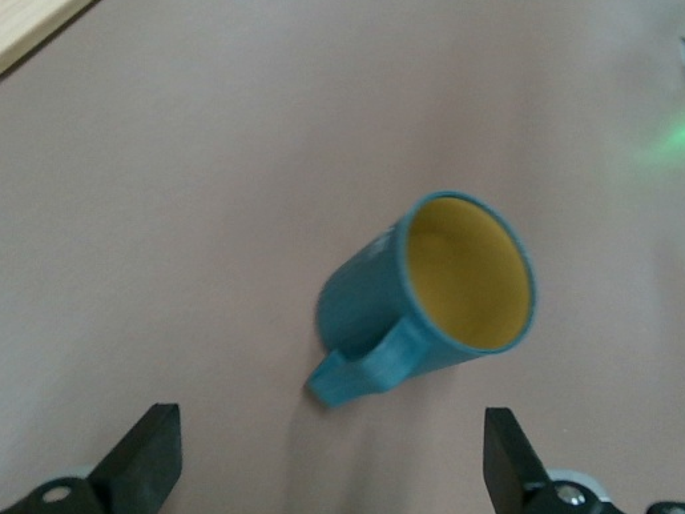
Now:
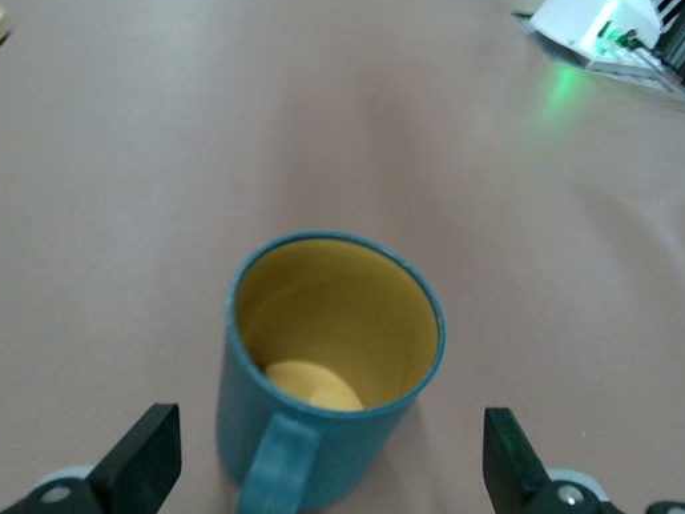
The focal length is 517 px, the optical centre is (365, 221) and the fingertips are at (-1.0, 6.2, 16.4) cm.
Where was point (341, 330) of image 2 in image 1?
[440, 272]
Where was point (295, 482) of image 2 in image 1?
[402, 372]
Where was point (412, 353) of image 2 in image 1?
[489, 320]
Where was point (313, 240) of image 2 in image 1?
[467, 202]
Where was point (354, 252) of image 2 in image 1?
[490, 225]
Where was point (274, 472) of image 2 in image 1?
[393, 358]
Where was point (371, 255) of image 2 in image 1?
[502, 233]
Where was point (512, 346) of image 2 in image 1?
[543, 342]
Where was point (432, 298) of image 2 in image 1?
[530, 290]
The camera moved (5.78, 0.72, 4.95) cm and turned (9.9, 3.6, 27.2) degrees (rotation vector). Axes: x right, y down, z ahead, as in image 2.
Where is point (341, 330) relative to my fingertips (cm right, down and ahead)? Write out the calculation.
In image 1: (440, 272)
Lens distortion: small
Without the rotation = (440, 272) rotated by (-9.9, -3.6, -27.2) degrees = (446, 327)
Parallax in x = 446 - 341 = 105 px
Pixels from centre = 446 - 365 = 81 px
Depth = (focal length * move right - pixels from centre * move ahead) / parallax = (517 * 5.78 - 81 * 4.95) / 105 = (2988.26 - 400.95) / 105 = 2587.31 / 105 = 24.6 cm
Right of the camera = (x - centre x) * depth / focal length = (341 - 365) * 24.6 / 517 = -1.1 cm
Down from the camera = (y - centre y) * depth / focal length = (330 - 221) * 24.6 / 517 = 5.2 cm
From the fingertips = (right, down, depth) - fingertips = (-1.1, 5.2, 24.6) - (-1.0, 6.2, 16.4) = (-0.1, -1.0, 8.2) cm
Is that point where the fingertips would close? no
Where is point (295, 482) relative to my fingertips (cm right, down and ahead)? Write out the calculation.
In image 1: (402, 372)
Lens distortion: small
Without the rotation = (402, 372) rotated by (-9.9, -3.6, -27.2) degrees = (462, 441)
Parallax in x = 462 - 295 = 167 px
Pixels from centre = 462 - 365 = 97 px
Depth = (focal length * move right - pixels from centre * move ahead) / parallax = (517 * 5.78 - 97 * 4.95) / 167 = (2988.26 - 480.15) / 167 = 2508.11 / 167 = 15.0 cm
Right of the camera = (x - centre x) * depth / focal length = (295 - 365) * 15.0 / 517 = -2.0 cm
Down from the camera = (y - centre y) * depth / focal length = (482 - 221) * 15.0 / 517 = 7.6 cm
From the fingertips = (right, down, depth) - fingertips = (-2.0, 7.6, 15.0) - (-1.0, 6.2, 16.4) = (-1.0, 1.4, -1.4) cm
Is that point where the fingertips would close? maybe
